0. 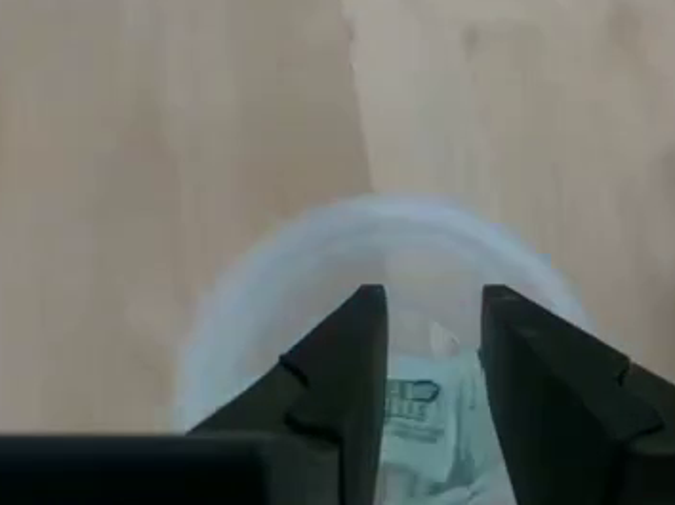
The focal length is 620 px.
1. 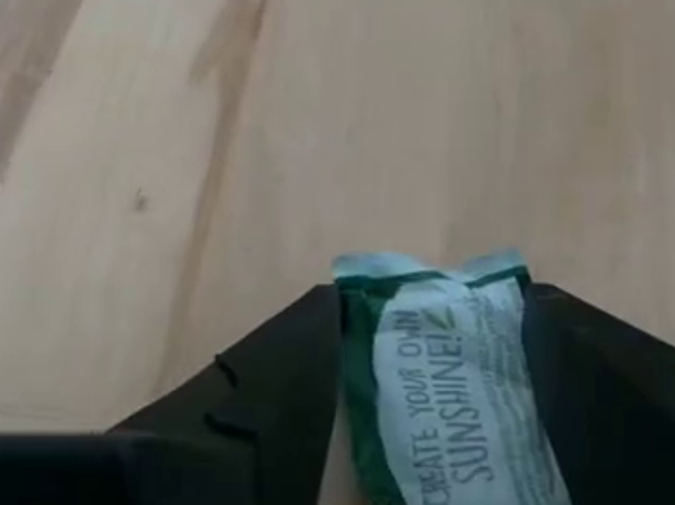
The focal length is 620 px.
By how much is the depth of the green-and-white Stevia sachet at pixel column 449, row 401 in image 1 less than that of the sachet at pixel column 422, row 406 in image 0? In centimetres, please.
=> 9.4 cm
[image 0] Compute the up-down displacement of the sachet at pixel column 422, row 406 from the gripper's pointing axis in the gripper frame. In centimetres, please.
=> Down 7.1 cm
